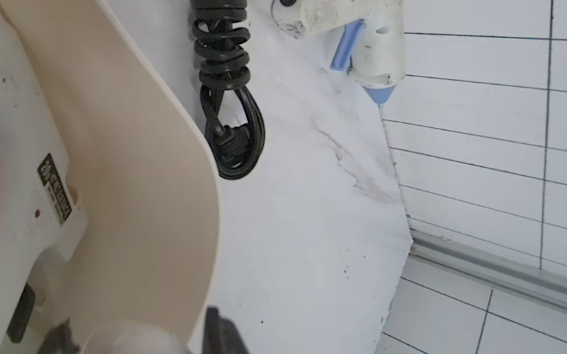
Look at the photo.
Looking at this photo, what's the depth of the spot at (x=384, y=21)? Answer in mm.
About 415 mm

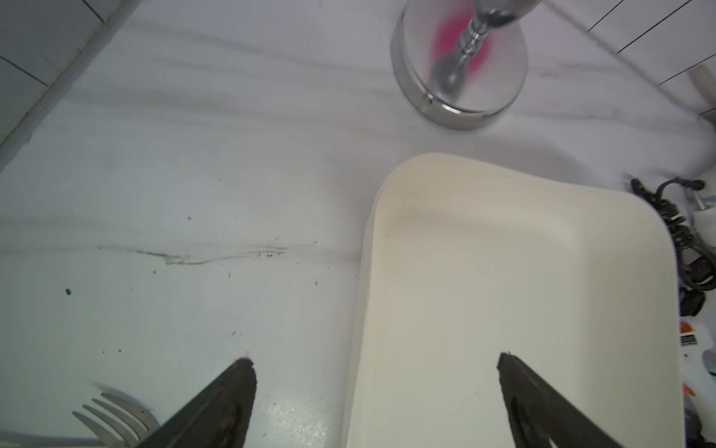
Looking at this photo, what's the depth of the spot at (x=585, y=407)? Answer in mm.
About 258 mm

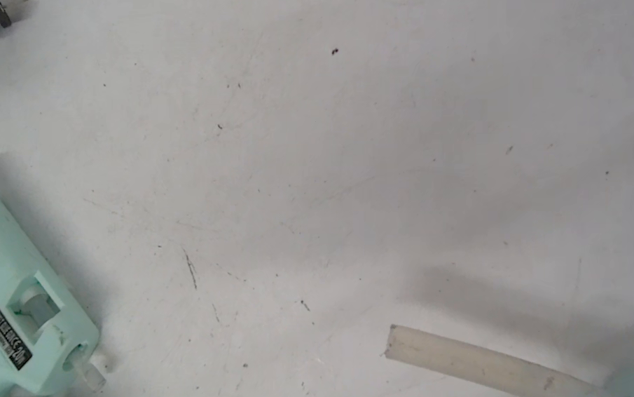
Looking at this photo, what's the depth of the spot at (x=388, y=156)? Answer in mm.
About 187 mm

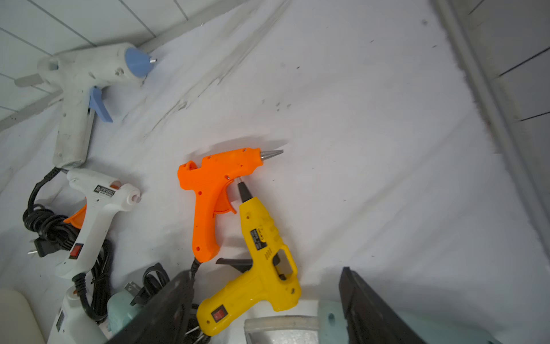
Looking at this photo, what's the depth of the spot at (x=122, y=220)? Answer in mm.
About 258 mm

